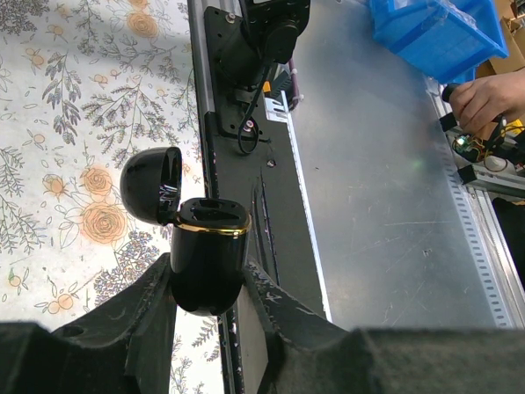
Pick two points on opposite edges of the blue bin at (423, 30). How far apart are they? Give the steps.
True size ~ 23.1 cm
Opposite edges: (378, 41), (504, 41)
Size in the image = 504 - 378 = 126 px
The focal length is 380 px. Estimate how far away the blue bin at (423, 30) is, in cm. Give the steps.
Depth = focal length * true size / size in the image = 380 * 23.1 / 126 = 69.7 cm
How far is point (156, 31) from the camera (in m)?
0.461
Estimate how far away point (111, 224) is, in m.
0.351
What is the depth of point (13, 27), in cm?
37.4
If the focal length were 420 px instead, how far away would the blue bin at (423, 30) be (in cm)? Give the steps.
Depth = focal length * true size / size in the image = 420 * 23.1 / 126 = 77.0 cm
